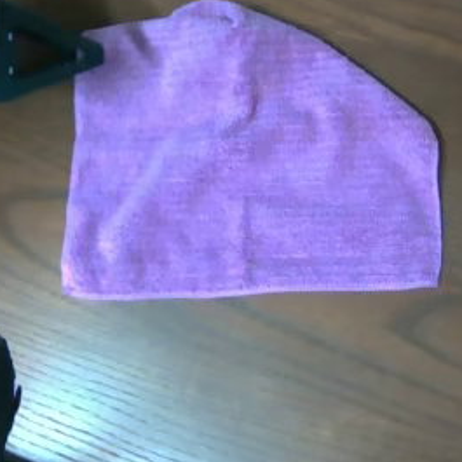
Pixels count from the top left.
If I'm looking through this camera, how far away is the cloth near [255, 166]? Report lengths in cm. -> roughly 44.2 centimetres
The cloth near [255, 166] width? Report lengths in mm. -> roughly 287 millimetres
